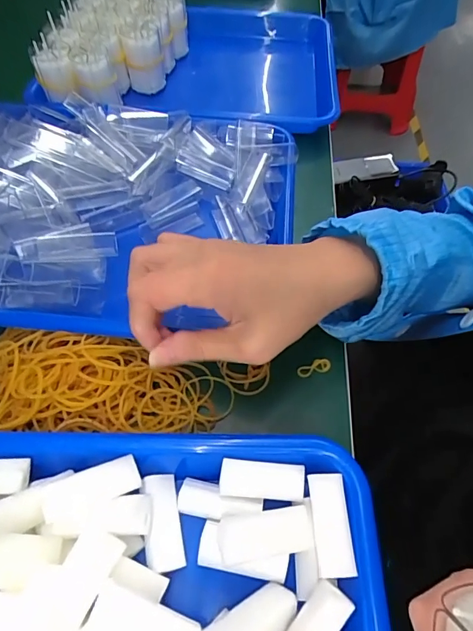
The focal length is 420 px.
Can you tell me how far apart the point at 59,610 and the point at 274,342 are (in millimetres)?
155

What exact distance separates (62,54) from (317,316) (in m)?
0.370

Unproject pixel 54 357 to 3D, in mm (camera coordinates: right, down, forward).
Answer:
(-113, 25, 266)

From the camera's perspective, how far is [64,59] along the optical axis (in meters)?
0.393

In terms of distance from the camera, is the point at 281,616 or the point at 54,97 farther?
the point at 54,97

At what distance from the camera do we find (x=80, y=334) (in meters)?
0.278

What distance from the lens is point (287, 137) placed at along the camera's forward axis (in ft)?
1.229

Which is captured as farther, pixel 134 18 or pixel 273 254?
pixel 134 18

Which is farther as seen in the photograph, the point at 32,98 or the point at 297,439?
the point at 32,98

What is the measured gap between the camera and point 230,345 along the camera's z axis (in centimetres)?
23.3

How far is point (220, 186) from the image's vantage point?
14.26 inches

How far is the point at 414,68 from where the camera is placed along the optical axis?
58.02 inches

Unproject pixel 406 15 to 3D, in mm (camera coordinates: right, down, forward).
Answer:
(547, -961, 1253)

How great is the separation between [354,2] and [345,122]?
14.65 inches

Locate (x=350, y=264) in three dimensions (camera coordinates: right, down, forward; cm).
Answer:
(7.1, -3.2, 25.5)

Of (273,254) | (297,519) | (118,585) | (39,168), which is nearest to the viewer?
(118,585)

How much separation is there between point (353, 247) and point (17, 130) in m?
0.297

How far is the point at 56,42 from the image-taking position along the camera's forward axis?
0.404 m

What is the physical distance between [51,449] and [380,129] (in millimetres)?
1726

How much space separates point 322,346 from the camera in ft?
0.976

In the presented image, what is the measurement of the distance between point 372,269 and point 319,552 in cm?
15.9

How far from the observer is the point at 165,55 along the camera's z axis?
0.468m

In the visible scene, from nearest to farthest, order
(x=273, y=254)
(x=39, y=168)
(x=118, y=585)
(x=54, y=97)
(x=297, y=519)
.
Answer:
1. (x=118, y=585)
2. (x=297, y=519)
3. (x=273, y=254)
4. (x=39, y=168)
5. (x=54, y=97)
